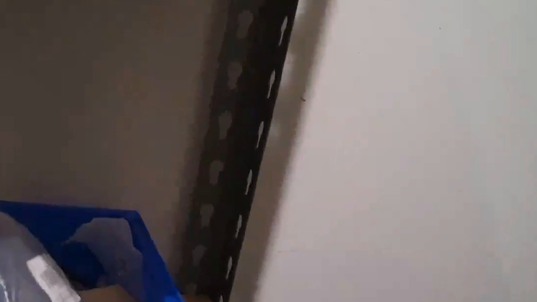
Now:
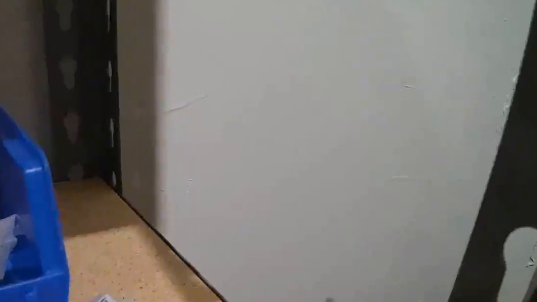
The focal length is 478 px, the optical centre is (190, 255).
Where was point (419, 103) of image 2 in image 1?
[499, 276]
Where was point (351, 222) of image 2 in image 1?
out of view
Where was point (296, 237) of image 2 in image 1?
out of view
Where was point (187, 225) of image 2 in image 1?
out of view
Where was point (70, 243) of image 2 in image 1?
out of view
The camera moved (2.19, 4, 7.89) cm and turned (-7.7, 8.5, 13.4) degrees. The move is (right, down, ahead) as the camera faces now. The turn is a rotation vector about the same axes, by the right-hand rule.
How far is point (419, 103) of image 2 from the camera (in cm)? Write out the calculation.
Same point in image 1: (499, 276)
Lens distortion: too large to triangulate
Estimated depth ~ 51.3 cm
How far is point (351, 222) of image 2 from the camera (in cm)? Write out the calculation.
Same point in image 1: out of view, so can't triangulate
Estimated depth ~ 55.2 cm
